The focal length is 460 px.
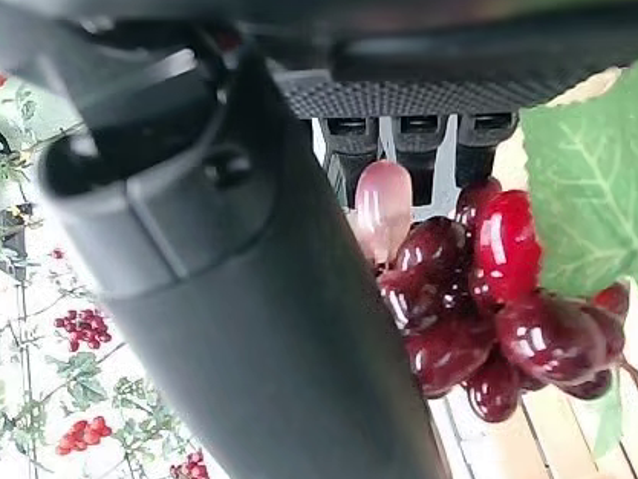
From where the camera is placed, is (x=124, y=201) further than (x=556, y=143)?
No

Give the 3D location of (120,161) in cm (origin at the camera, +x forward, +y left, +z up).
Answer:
(8.7, 3.5, 1.4)

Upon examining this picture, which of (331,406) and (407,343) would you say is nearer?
(331,406)

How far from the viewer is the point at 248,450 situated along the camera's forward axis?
0.10 m

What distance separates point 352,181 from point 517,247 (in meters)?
0.07

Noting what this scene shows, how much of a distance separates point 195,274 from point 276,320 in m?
0.02

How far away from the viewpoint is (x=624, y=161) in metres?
0.15

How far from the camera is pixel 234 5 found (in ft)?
0.29

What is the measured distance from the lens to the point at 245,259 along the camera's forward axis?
83 mm

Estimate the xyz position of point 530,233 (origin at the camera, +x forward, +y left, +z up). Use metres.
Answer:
(0.158, -0.075, 0.002)

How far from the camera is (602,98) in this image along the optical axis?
0.15 metres

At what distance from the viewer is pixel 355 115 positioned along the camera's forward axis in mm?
112

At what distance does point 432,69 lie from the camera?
78 mm

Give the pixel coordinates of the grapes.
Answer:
[484, 303]

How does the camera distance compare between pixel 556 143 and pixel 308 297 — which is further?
pixel 556 143

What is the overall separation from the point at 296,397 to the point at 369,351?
0.060 ft

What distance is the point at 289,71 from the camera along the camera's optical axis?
8.5 cm

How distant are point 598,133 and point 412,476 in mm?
124
